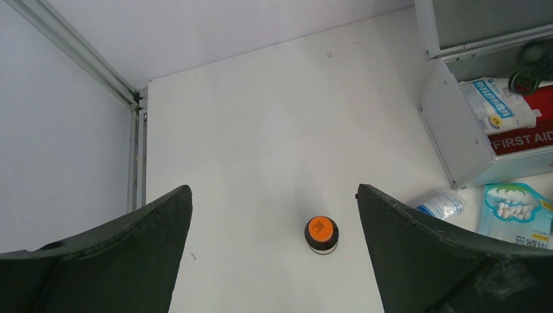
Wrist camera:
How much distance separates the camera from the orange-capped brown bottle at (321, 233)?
approximately 13.2 in
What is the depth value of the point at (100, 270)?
approximately 2.8 in
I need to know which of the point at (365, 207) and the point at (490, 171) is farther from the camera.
the point at (490, 171)
